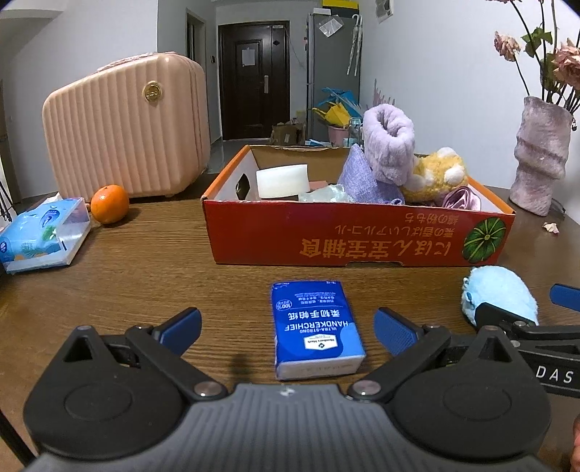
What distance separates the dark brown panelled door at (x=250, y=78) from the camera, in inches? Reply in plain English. The camera is 152.1 in from the dark brown panelled door at (x=250, y=78).
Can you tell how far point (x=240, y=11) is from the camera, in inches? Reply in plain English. About 123.9 in from the camera.
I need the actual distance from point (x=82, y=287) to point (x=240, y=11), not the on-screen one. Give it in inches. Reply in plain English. It's about 189.2 in.
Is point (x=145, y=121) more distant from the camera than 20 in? no
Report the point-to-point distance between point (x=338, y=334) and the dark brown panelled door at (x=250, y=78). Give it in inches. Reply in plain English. Close to 183.9 in.
